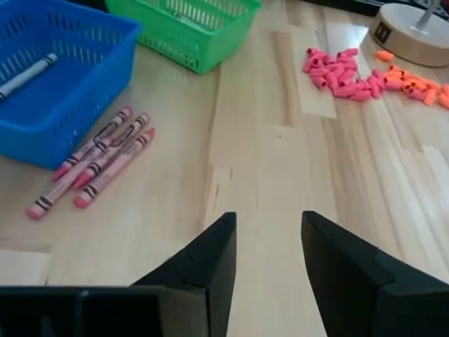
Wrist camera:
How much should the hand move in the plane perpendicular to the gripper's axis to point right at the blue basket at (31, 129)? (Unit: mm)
139 to the left; 15 up
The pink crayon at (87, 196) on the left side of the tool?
yes
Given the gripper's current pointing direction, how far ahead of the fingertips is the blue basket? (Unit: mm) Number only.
82
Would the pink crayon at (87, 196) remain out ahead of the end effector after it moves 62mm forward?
yes
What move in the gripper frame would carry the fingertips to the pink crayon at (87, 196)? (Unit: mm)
122 to the left; 36 down; 98 forward
